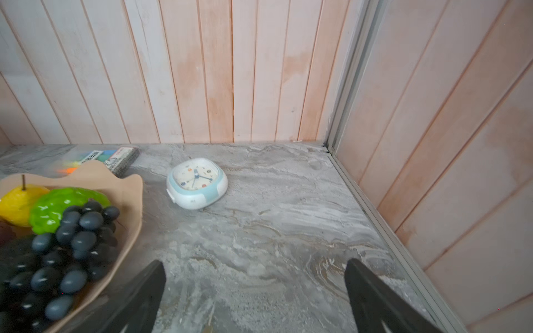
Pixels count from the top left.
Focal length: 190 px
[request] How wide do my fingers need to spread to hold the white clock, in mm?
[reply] I'd estimate 96 mm.
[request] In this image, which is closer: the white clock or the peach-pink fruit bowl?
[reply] The peach-pink fruit bowl, I think.
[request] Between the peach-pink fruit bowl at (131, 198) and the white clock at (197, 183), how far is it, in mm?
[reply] 99 mm or so.
